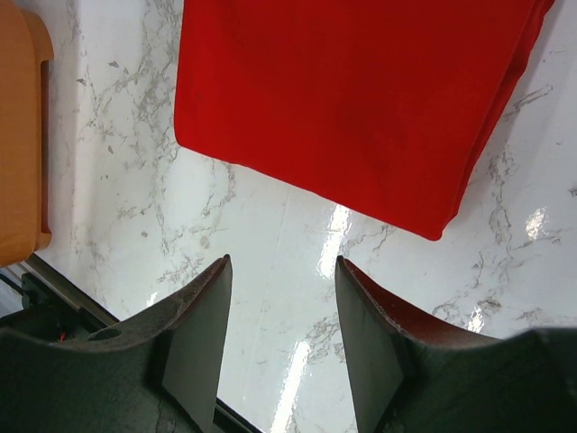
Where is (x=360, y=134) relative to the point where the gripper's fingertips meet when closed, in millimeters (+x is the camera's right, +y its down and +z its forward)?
(50, -74, 80)

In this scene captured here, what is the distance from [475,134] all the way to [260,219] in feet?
0.584

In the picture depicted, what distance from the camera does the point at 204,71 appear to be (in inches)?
11.12

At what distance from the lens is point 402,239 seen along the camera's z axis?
9.71 inches

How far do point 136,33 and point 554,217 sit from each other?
381 millimetres

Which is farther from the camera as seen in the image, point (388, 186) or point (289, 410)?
point (289, 410)

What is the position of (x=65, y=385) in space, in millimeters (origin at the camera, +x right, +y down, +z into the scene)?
(-28, 21, 44)

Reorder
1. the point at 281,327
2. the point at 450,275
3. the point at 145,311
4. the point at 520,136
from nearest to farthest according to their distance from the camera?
the point at 145,311
the point at 520,136
the point at 450,275
the point at 281,327

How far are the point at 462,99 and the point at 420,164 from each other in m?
0.042

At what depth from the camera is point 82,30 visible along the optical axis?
0.389m

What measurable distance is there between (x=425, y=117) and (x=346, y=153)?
0.173ft

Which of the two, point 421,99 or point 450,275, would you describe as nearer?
point 421,99

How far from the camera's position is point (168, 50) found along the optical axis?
1.077 ft

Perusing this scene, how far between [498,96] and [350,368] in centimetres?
16.4

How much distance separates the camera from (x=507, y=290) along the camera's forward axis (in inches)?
8.58

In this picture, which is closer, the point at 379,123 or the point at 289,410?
the point at 379,123

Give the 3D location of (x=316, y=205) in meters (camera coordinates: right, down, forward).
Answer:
(0.024, -0.009, 0.277)

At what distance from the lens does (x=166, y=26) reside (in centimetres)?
32.4

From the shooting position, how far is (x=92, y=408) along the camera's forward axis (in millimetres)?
50

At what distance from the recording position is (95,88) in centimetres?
39.6

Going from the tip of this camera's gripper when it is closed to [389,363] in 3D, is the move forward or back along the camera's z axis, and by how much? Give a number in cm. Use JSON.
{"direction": "back", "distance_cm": 7.6}

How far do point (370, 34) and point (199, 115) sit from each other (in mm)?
151

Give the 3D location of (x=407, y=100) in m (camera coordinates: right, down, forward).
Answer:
(0.072, -0.070, 0.211)

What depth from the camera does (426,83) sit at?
20.4cm

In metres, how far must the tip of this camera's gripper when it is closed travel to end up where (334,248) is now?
0.132

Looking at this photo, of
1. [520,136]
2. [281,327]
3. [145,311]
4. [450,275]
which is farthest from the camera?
[281,327]

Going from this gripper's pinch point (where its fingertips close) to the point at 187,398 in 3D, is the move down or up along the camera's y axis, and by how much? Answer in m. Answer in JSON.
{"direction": "down", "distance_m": 0.022}
